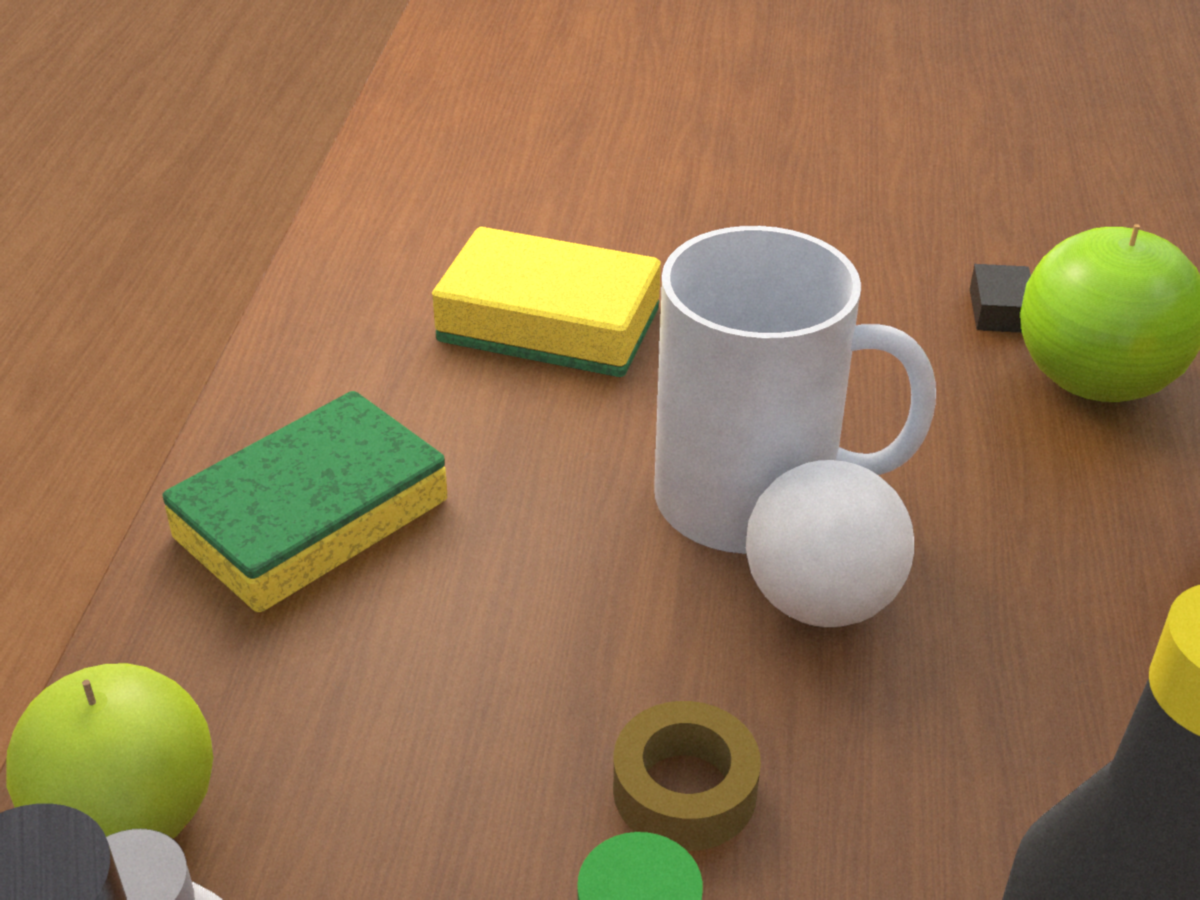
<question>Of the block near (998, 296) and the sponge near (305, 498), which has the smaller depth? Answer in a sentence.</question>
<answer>Of the block near (998, 296) and the sponge near (305, 498), the camera is closer to the sponge.</answer>
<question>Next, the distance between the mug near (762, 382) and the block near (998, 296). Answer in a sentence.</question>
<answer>A string stretched from the mug near (762, 382) to the block near (998, 296) would measure 23.3cm.</answer>
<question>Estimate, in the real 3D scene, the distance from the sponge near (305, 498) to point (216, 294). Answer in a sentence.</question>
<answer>The segment joining the sponge near (305, 498) and point (216, 294) has a length of 138.5cm.</answer>
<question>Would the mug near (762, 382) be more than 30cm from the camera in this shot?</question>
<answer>yep</answer>
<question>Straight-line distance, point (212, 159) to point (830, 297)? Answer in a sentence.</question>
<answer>The vector from point (212, 159) to point (830, 297) has a length of 174.8cm.</answer>
